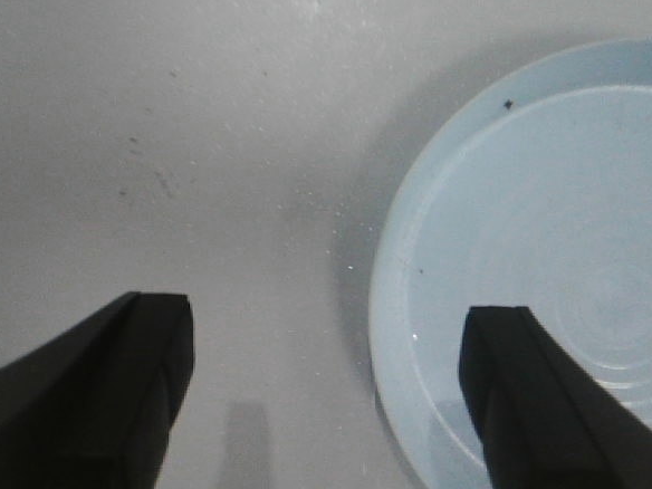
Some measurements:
Which is closest to the camera between the plate located at (566,240) and the surface at (27,478)?
Answer: That would be the surface at (27,478).
Distance, the surface at (105,159) to the surface at (77,50)?
Answer: 42mm or so.
If I'm looking through this camera, how far away is the surface at (199,219)?
Answer: About 205mm from the camera.
